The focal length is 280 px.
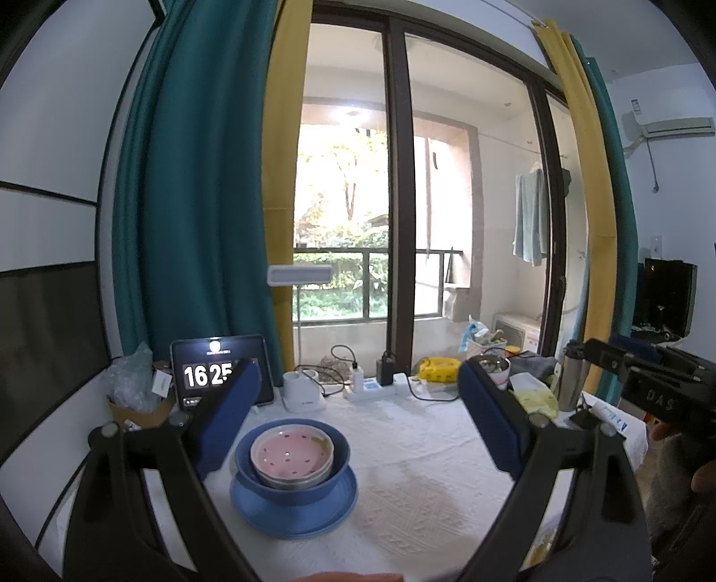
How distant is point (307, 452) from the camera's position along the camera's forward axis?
376mm

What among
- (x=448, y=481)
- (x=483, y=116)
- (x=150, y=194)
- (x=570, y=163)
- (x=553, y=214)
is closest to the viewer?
(x=448, y=481)

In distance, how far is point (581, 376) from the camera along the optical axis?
465 millimetres

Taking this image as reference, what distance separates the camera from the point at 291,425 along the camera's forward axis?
0.393 metres

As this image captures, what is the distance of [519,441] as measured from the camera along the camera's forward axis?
0.062m

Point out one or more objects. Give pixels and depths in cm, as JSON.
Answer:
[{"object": "blue bowl", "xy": [291, 466], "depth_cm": 35.6}, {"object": "blue plate", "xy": [293, 511], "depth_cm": 30.4}]

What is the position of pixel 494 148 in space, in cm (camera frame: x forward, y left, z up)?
(129.7, -80.4, 81.4)

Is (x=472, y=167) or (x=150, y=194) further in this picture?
(x=472, y=167)

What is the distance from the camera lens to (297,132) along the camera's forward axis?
1.946ft

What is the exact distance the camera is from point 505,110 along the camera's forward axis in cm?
113.2

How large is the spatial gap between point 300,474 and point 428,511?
0.207 m

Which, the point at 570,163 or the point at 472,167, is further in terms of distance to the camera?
the point at 570,163

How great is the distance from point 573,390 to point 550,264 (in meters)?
0.797

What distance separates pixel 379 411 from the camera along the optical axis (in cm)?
62.2

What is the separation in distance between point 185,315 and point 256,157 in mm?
418

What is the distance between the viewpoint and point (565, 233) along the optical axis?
1018 millimetres

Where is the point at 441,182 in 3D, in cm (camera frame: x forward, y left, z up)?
(125.7, -42.9, 53.4)

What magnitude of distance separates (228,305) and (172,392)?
0.266 meters
